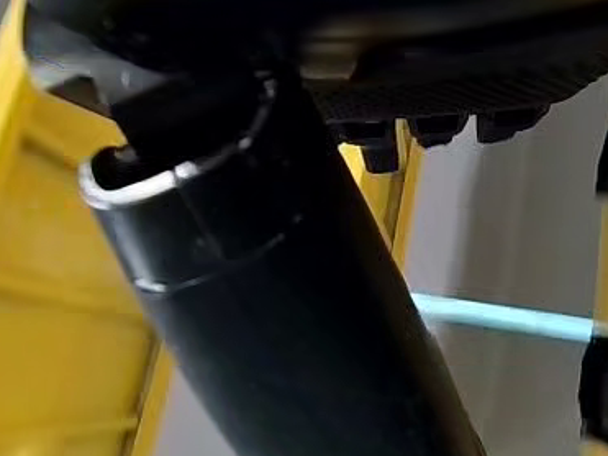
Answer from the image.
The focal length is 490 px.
Depth to the spot at (246, 319), please. Answer in centimetres. Tell me briefly.
The spot at (246, 319) sits 6.3cm from the camera.

How far from the camera would you say the spot at (421, 453) is (centimetres)? Tell me briefly.
The camera is separated from the spot at (421, 453) by 7.3cm.

Please estimate how far the spot at (485, 97) lies from the spot at (421, 453). Answer in centimetres. Tell me briefly.
As the crow flies, the spot at (485, 97) to the spot at (421, 453) is 5.7cm.

